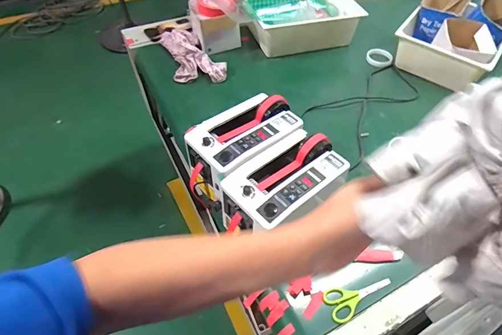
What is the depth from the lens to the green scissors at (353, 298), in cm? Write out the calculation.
Opposite edges: (322, 296), (390, 283)
Physical span across the view ≈ 12.5 cm
Span in pixels = √((390 - 322)² + (296 - 283)²) = 69 px
Focal length ≈ 340 px
Depth = focal length × physical span / span in pixels = 340 × 12.5 / 69 = 61.6 cm
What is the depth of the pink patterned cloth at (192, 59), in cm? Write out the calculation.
Opposite edges: (160, 34), (225, 79)
Physical span across the view ≈ 24.5 cm
Span in pixels = √((225 - 160)² + (79 - 34)²) = 79 px
Depth = focal length × physical span / span in pixels = 340 × 24.5 / 79 = 105.4 cm
